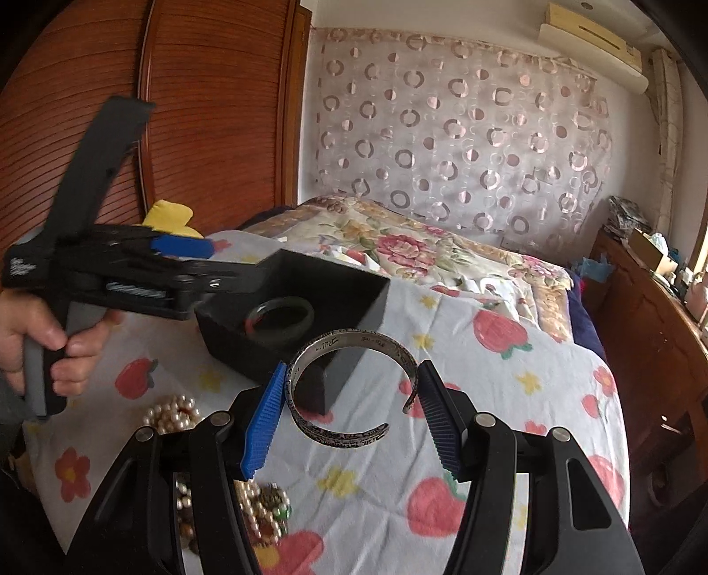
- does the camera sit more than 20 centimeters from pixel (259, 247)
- yep
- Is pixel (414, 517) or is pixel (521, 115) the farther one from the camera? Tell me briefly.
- Pixel (521, 115) is the more distant one.
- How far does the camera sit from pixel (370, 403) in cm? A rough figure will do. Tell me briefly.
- Around 21 centimeters.
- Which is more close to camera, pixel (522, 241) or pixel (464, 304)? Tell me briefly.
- pixel (464, 304)
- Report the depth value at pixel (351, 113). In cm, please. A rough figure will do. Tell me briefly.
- Maybe 174 centimeters.
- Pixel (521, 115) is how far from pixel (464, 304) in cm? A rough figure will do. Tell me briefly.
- About 183 centimeters apart.
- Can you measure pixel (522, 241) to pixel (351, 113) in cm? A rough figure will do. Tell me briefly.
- Close to 160 centimeters.
